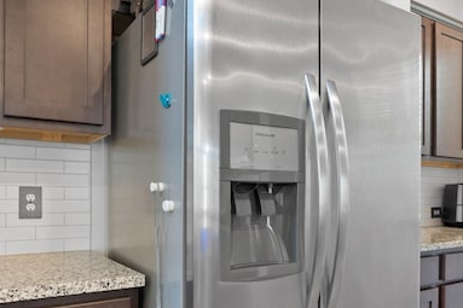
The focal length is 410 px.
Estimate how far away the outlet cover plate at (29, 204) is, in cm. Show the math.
Edge pixels: (30, 186), (30, 219)
True span ≈ 13.8 cm
Span in pixels = 219 − 186 = 33 px
Depth = focal length × true span ÷ span in pixels = 410 × 13.8 ÷ 33 = 171.5 cm
